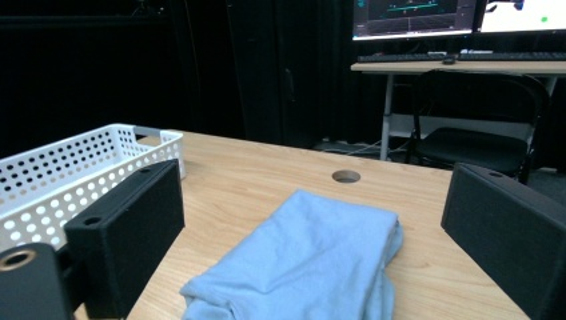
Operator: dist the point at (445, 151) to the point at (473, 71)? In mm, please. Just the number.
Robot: 385
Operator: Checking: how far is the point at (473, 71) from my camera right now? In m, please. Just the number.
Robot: 0.986
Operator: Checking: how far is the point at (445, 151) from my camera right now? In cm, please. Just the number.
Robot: 125.7
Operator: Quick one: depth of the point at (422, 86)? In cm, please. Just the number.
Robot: 108.3
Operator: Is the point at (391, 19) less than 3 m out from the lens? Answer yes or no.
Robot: Yes
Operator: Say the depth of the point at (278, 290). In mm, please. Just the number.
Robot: 271
